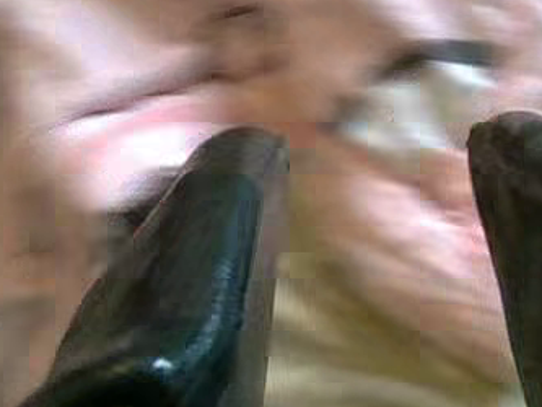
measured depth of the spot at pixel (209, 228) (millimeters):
66
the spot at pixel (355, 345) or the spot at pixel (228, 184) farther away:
spot at pixel (355, 345)
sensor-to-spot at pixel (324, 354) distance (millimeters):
244
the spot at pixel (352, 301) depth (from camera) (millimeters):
243
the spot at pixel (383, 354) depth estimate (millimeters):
235
